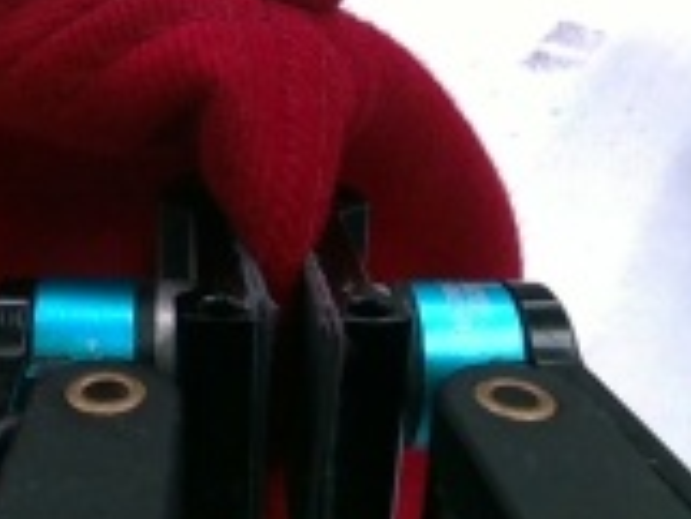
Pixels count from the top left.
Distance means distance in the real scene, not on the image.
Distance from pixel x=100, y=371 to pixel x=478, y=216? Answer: 9.7 centimeters
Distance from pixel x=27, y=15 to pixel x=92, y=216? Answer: 3.8 centimeters
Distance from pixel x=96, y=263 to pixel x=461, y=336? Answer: 6.9 centimeters
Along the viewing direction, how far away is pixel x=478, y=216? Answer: 16.0 centimeters
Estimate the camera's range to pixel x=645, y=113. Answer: 43.9 centimeters
